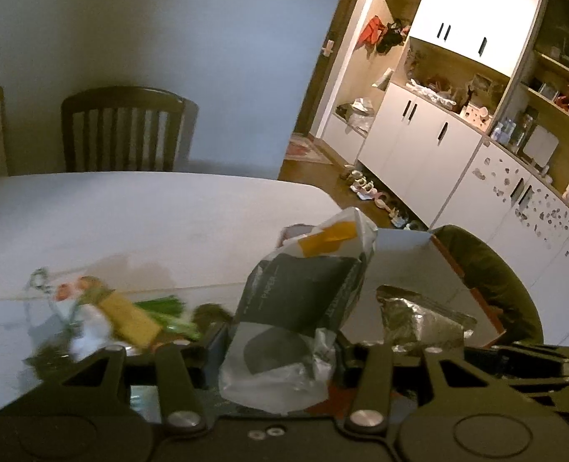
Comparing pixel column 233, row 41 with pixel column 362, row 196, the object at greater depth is pixel column 362, row 196.
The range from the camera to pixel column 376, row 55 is 2.62 m.
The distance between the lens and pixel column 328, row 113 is 2.96 m.
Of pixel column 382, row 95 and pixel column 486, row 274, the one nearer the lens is pixel column 486, row 274.
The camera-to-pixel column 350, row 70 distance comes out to 2.70 m.
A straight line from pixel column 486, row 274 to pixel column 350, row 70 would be 2.63 m long.
